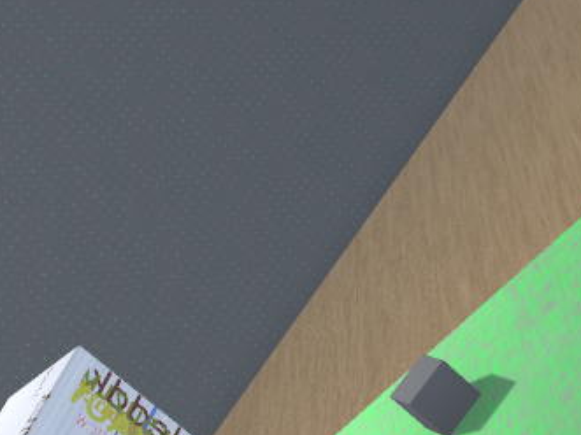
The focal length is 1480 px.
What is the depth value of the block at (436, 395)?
3.2ft
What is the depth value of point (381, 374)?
9.4ft
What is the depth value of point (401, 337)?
9.6ft
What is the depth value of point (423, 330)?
9.4ft
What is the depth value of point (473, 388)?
3.2ft
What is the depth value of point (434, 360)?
3.2ft
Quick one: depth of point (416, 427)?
3.4ft
